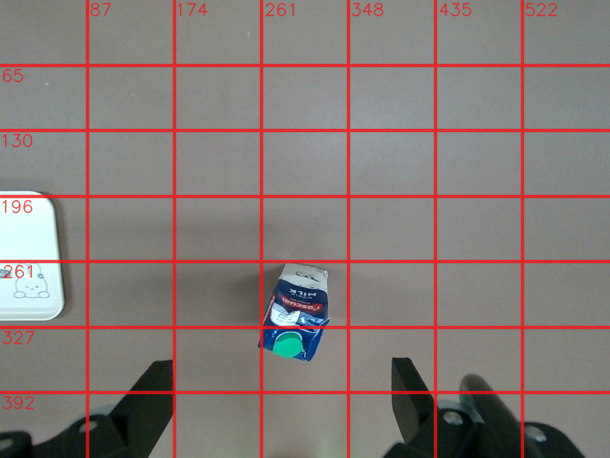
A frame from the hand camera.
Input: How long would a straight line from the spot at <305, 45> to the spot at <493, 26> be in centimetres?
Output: 29.0 cm.
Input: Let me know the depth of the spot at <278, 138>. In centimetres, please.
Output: 59.0 cm.
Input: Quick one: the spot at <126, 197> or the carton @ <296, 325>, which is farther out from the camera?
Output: The spot at <126, 197>.
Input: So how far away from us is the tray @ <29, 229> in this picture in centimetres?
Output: 61.1 cm.
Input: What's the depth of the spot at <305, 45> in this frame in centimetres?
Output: 56.6 cm.
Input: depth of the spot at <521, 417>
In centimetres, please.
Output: 67.1 cm.
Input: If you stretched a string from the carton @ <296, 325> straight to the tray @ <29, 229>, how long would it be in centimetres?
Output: 50.0 cm.
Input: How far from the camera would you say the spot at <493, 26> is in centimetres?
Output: 56.1 cm.
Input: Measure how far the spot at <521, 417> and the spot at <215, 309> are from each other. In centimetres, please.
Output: 59.1 cm.
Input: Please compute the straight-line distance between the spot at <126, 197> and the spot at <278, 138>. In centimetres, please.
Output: 27.0 cm.
